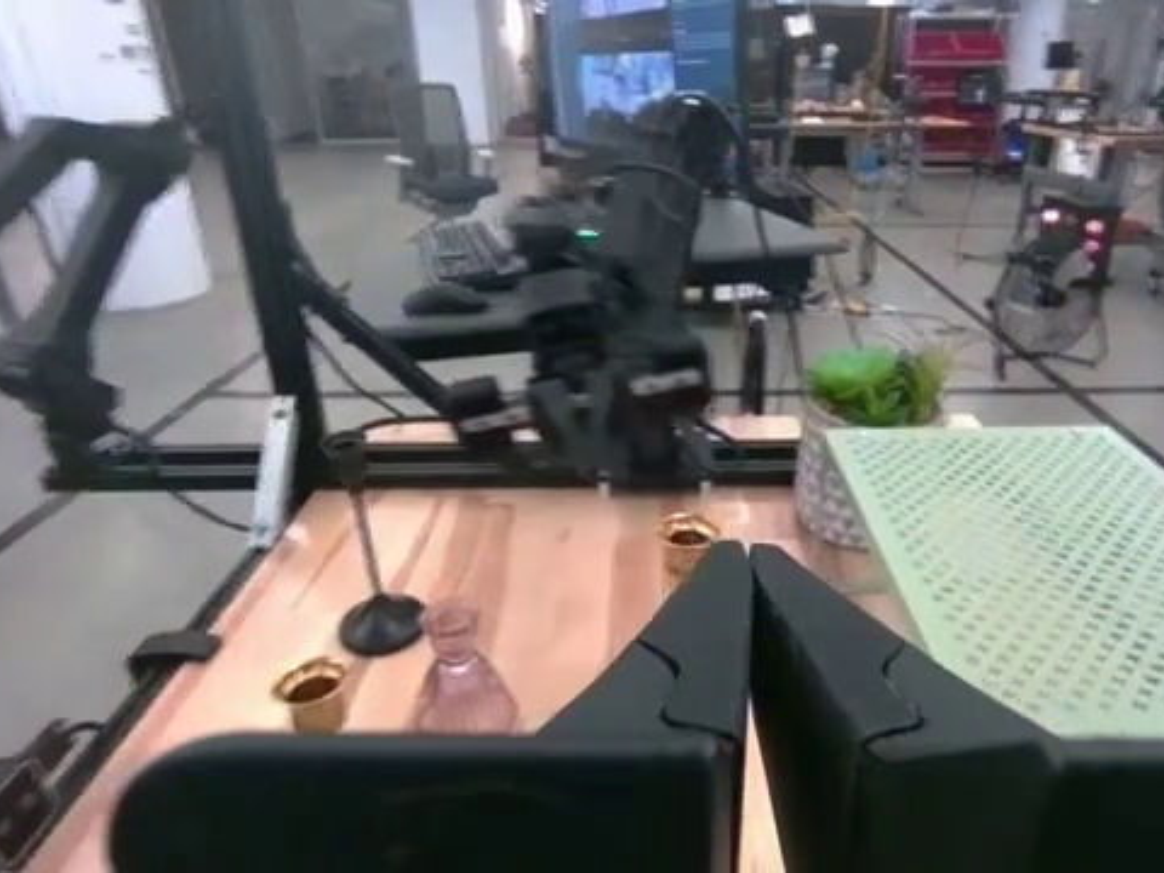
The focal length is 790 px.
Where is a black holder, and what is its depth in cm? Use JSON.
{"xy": [377, 631], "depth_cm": 60.9}
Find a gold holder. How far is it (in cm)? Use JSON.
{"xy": [309, 689], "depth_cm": 36.0}
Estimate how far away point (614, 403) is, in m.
0.549
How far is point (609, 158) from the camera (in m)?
1.363
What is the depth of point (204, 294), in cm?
410.5
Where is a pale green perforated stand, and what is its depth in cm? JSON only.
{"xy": [1094, 597], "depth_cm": 42.0}
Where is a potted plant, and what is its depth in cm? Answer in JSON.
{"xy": [874, 384], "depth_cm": 69.7}
